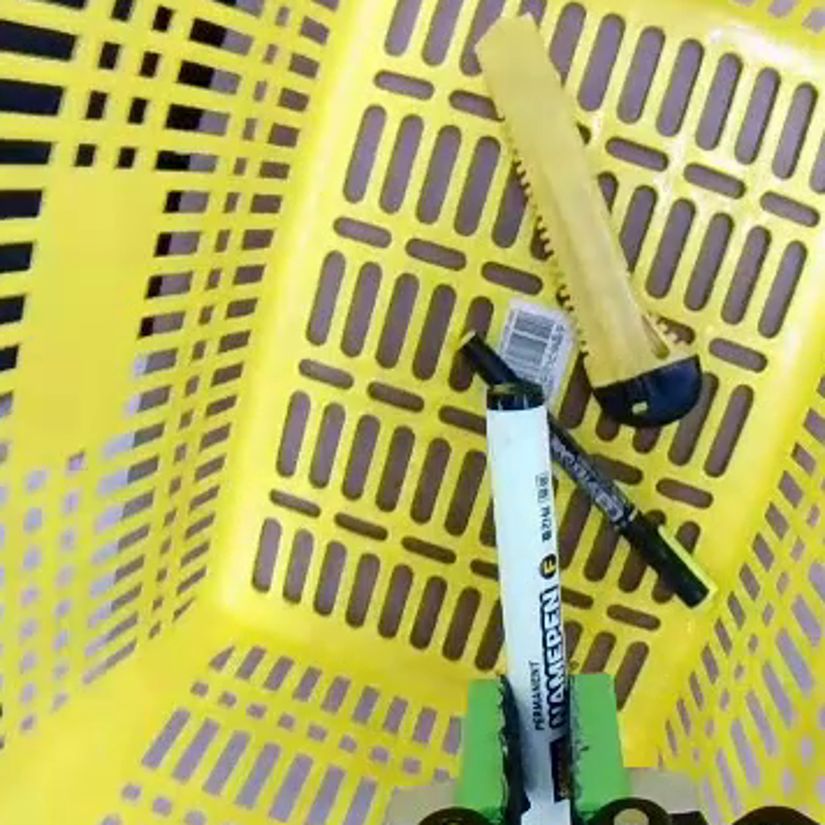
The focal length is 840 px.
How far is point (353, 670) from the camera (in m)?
0.332
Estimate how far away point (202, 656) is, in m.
0.312
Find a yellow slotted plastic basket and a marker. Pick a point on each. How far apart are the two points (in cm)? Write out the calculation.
Yellow slotted plastic basket: at (144, 580), depth ≈ 27.5 cm
Marker: at (541, 726), depth ≈ 13.7 cm
Difference across the image ≈ 12.8 cm
Depth difference = 27.5 − 13.7 = 13.8 cm
Distance = √(difference across the image² + depth difference²) = √(12.8² + 13.8²) = 18.8 cm
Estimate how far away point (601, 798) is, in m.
0.112
